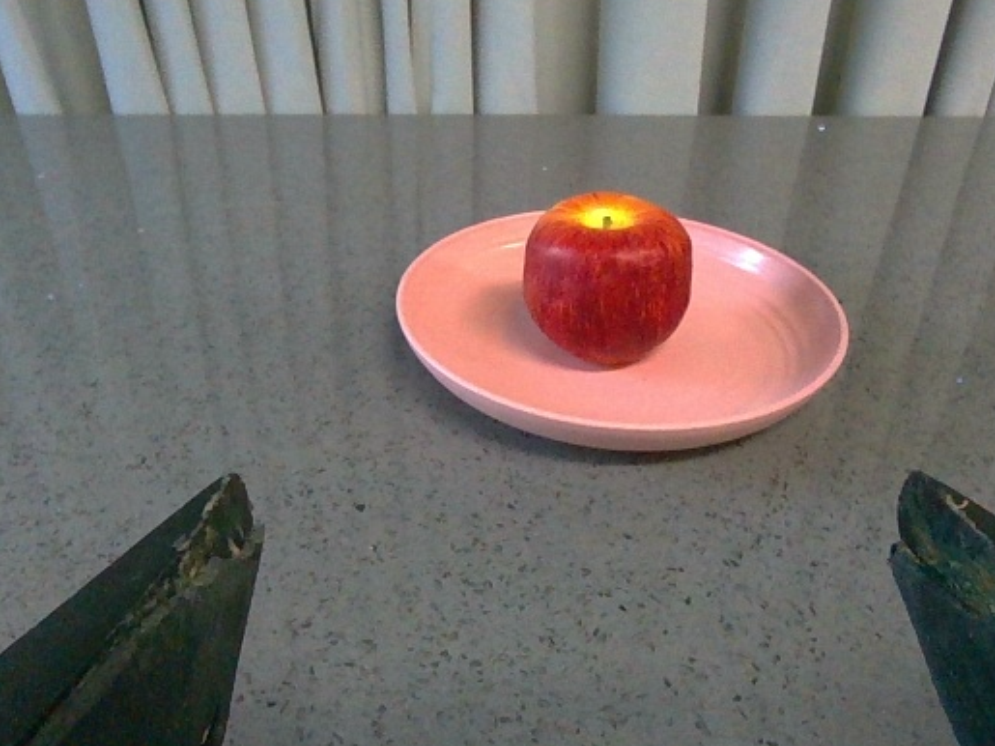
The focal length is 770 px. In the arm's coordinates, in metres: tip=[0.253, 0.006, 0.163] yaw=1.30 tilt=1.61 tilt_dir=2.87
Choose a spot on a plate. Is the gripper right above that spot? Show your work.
Plate: pixel (760, 339)
Spot straight below the gripper: below the image
Error right in the image ≈ 0.116 m
Error up in the image ≈ 0.227 m
Image right, in the arm's axes = (cos(yaw), sin(yaw)) = (cos(1.30), sin(1.30)) = (0.267, 0.964)
Image up, in the arm's axes = (-sin(yaw), cos(yaw)) = (-0.964, 0.267)
Move = error right × image right + error up × image up = 0.116 × (0.267, 0.964) + 0.227 × (-0.964, 0.267) = (-0.188, 0.172) m
Goal = tip + move = (0.253, 0.006) + (-0.188, 0.172) = (0.065, 0.178) m
Length of the move = √((-0.188)² + 0.172²) = 0.255 m
Lined up (within 0.02 m)? 0.255 ≥ 0.02, so no
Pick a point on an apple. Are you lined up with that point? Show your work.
Apple: pixel (605, 261)
Spot straight below the gripper: below the image
Error right in the image ≈ 0.036 m
Error up in the image ≈ 0.194 m
Image right, in the arm's axes = (cos(yaw), sin(yaw)) = (cos(1.30), sin(1.30)) = (0.267, 0.964)
Image up, in the arm's axes = (-sin(yaw), cos(yaw)) = (-0.964, 0.267)
Move = error right × image right + error up × image up = 0.036 × (0.267, 0.964) + 0.194 × (-0.964, 0.267) = (-0.177, 0.087) m
Goal = tip + move = (0.253, 0.006) + (-0.177, 0.087) = (0.076, 0.093) m
Length of the move = √((-0.177)² + 0.087²) = 0.197 m
Lined up (within 0.02 m)? 0.197 ≥ 0.02, so no
